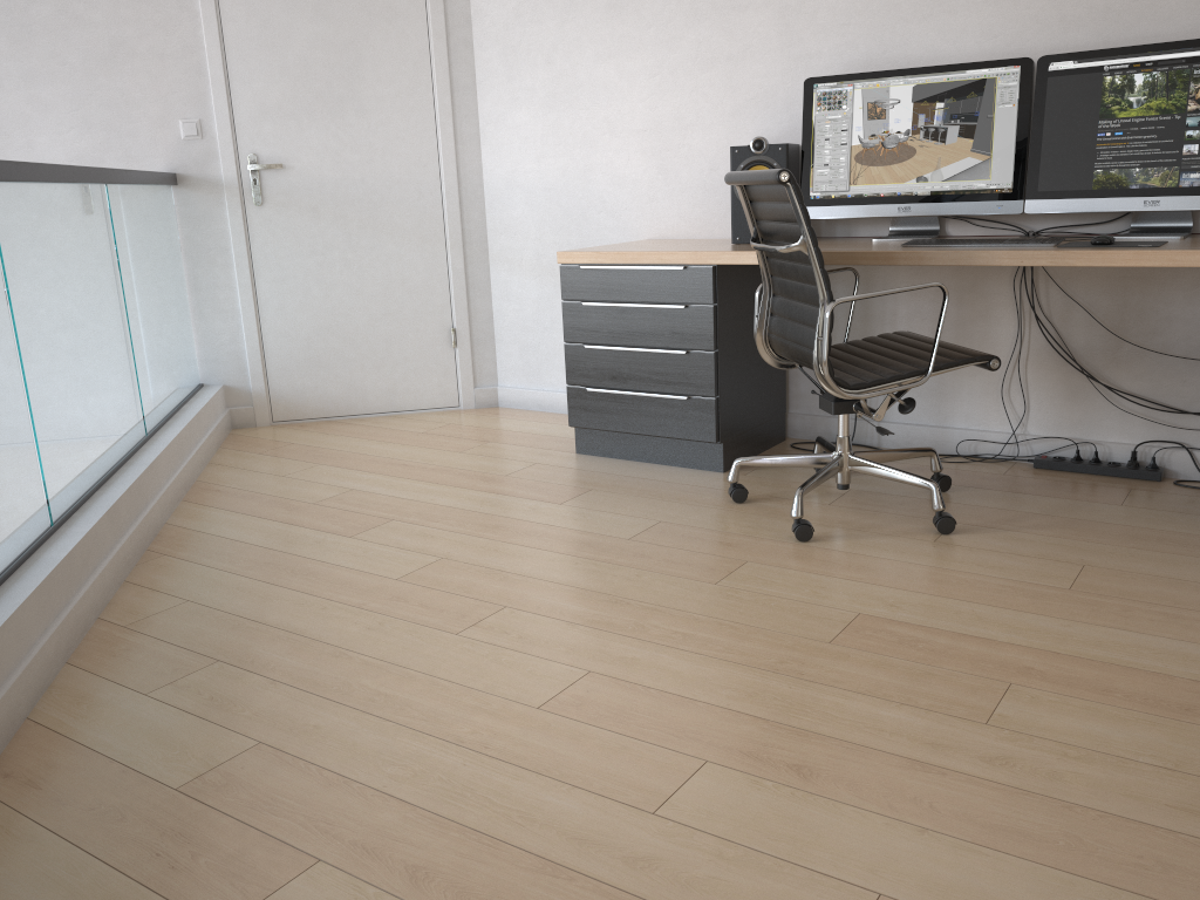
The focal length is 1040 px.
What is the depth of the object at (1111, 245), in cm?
284.4
